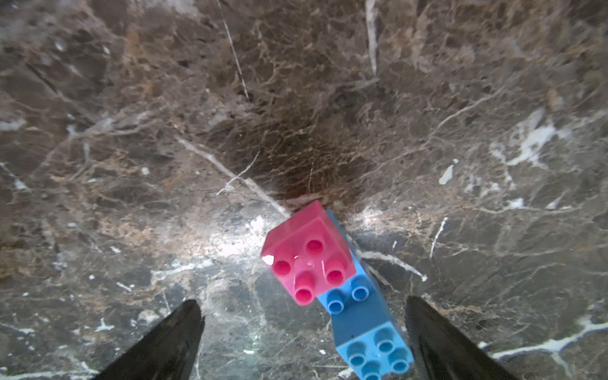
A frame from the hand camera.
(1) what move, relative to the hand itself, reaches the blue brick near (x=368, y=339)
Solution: right 3.3 cm, down 2.6 cm and forward 0.4 cm
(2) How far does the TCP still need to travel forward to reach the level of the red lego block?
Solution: 0.7 cm
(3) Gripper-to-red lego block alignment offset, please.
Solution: right 0.1 cm and up 2.3 cm
